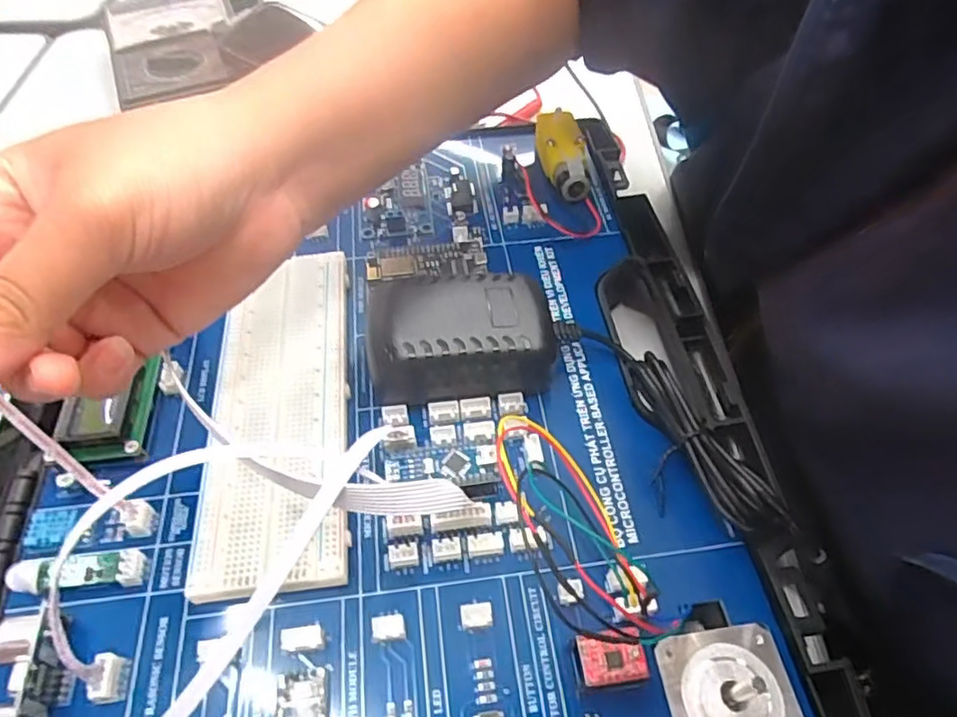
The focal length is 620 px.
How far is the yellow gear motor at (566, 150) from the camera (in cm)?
35.7
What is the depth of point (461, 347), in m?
0.248
